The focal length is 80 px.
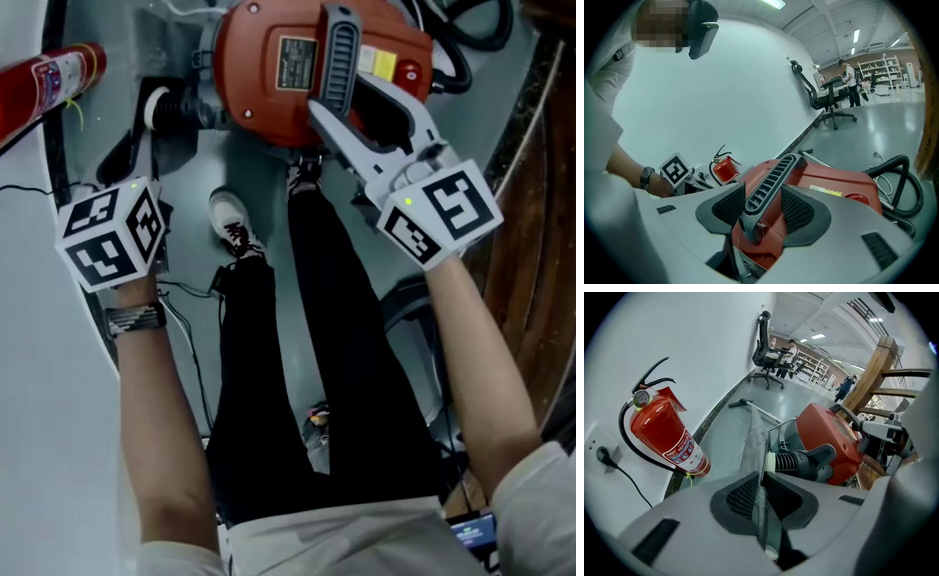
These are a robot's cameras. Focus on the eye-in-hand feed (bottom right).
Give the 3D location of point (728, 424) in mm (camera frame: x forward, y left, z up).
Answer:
(626, 257, 64)

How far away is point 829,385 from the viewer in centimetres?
425.2

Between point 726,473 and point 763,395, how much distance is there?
103.2 cm

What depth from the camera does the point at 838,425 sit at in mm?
153

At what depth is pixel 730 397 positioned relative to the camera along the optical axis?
0.851 metres

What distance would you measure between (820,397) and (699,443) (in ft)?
9.848

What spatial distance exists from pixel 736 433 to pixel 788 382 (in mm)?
2219

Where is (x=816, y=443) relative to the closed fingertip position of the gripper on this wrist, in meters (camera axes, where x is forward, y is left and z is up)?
(0.033, -0.096, 0.033)

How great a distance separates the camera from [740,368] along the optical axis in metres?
0.874

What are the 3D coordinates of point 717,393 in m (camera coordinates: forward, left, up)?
(0.568, 0.345, 0.304)

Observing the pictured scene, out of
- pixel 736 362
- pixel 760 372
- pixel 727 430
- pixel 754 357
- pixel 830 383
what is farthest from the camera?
pixel 830 383

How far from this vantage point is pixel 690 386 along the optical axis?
29.7 cm

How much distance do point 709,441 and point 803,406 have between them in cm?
131.0

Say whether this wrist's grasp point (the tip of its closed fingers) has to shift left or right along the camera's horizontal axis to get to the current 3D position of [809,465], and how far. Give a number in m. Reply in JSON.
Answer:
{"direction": "right", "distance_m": 0.068}

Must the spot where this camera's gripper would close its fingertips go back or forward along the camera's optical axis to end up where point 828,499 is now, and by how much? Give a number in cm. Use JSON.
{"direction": "back", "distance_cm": 7.0}

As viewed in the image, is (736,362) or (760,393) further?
(760,393)

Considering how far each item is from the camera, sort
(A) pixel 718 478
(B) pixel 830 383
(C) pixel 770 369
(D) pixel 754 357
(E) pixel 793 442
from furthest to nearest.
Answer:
(B) pixel 830 383 > (C) pixel 770 369 > (D) pixel 754 357 > (A) pixel 718 478 > (E) pixel 793 442

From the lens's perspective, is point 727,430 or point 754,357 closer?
point 727,430

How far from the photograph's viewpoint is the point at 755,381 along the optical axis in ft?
4.687

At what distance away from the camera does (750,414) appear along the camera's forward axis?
2.470 ft

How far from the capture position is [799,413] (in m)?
1.050

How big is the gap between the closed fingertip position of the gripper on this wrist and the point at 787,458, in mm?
36

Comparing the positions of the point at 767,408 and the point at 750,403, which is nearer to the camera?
the point at 750,403

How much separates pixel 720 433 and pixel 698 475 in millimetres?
306

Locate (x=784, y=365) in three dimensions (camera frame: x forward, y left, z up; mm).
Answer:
(1058, -353, 1018)

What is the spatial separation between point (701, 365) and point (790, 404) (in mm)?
1103

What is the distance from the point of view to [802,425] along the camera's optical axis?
184 millimetres
